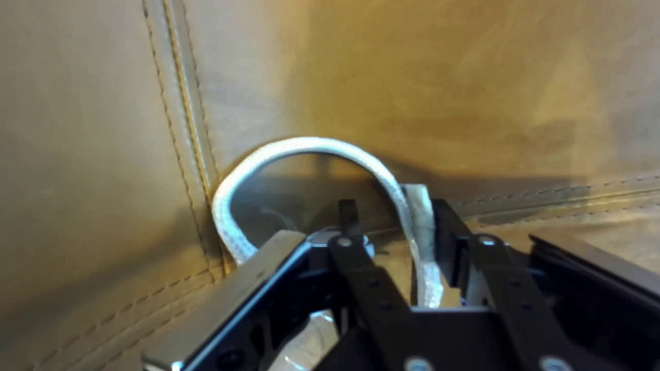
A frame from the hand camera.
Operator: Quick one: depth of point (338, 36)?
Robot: Relative to the camera, point (338, 36) sits at a depth of 15.3 centimetres.
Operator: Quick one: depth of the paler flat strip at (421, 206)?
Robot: Relative to the camera, the paler flat strip at (421, 206) sits at a depth of 15.9 centimetres.
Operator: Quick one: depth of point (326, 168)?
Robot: Relative to the camera, point (326, 168) sits at a depth of 16.9 centimetres.
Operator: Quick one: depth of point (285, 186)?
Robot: Relative to the camera, point (285, 186) sits at a depth of 17.2 centimetres.
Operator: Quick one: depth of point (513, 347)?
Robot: Relative to the camera, point (513, 347) sits at a depth of 7.6 centimetres.
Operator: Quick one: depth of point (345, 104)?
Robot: Relative to the camera, point (345, 104) sits at a depth of 16.0 centimetres.
